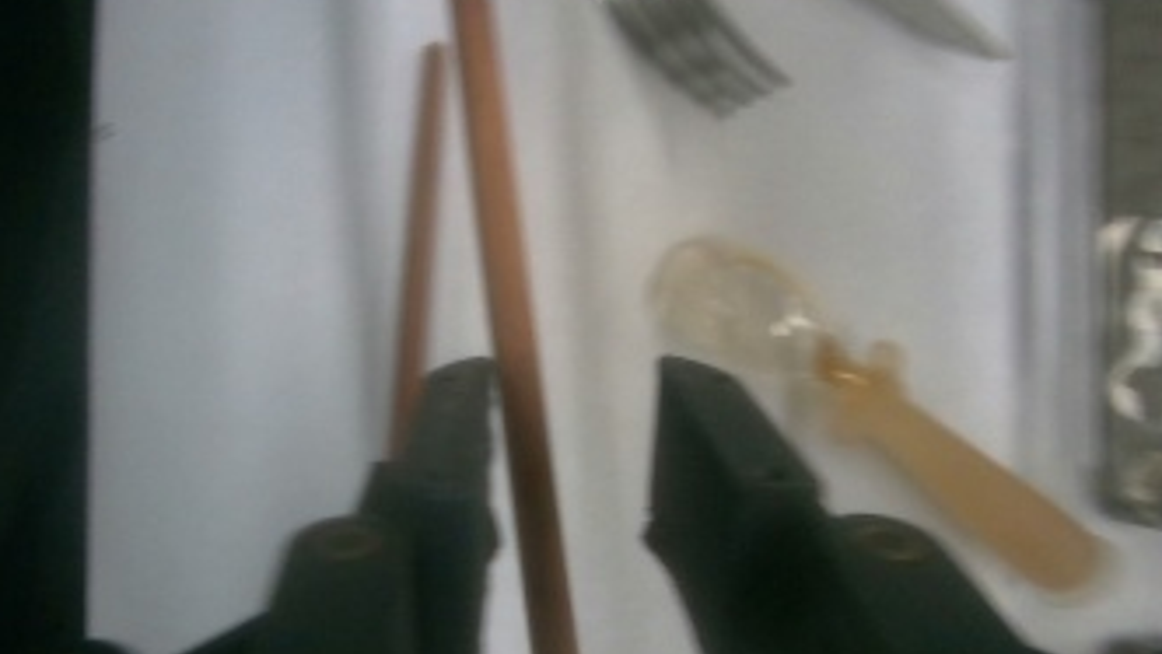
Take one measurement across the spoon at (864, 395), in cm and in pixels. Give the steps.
True size ≈ 13.2 cm
Opposite edges: (666, 259), (1104, 561)
Size in pixels = √((1104 - 666)² + (561 - 259)²) = 532 px
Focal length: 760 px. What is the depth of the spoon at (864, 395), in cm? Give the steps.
Distance = focal length × true size / size in pixels = 760 × 13.2 / 532 = 18.9 cm
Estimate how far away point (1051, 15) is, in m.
0.194
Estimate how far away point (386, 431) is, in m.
0.165
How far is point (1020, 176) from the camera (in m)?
0.192
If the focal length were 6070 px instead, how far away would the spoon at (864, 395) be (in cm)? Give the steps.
Distance = focal length × true size / size in pixels = 6070 × 13.2 / 532 = 150.6 cm
